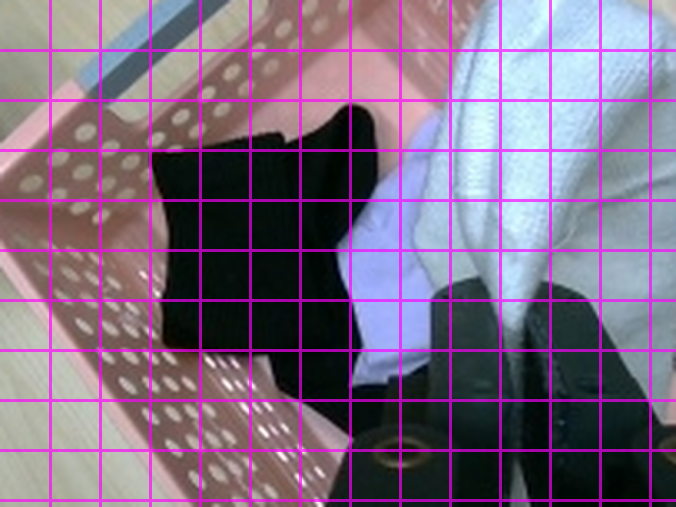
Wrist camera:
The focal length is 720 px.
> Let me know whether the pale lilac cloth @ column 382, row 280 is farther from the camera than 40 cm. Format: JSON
{"result": false}
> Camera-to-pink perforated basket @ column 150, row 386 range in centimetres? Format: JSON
{"result_cm": 29.7}
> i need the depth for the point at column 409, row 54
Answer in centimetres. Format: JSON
{"result_cm": 35.0}
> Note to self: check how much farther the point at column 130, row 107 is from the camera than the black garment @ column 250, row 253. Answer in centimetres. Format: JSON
{"result_cm": 6.7}
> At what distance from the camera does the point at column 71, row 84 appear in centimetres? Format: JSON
{"result_cm": 29.6}
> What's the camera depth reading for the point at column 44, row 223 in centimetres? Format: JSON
{"result_cm": 32.5}
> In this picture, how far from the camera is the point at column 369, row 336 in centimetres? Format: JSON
{"result_cm": 31.2}
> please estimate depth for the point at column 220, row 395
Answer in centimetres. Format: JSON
{"result_cm": 33.6}
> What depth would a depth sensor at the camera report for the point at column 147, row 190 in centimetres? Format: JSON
{"result_cm": 35.4}
